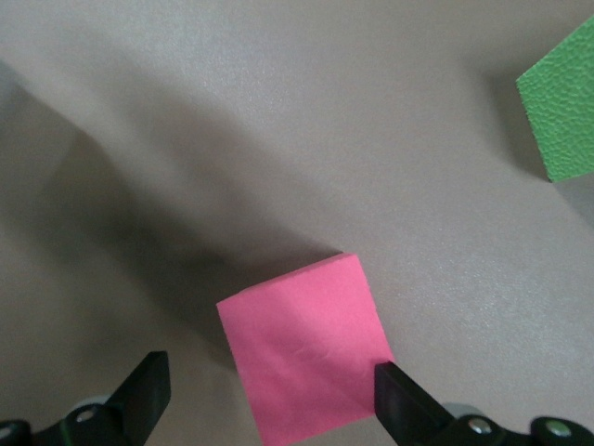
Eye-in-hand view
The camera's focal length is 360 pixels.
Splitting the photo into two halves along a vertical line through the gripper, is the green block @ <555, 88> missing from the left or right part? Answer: Left
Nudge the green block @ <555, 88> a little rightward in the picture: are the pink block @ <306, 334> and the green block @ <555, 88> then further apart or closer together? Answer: Further apart
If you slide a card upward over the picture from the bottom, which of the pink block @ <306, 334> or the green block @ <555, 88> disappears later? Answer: The green block
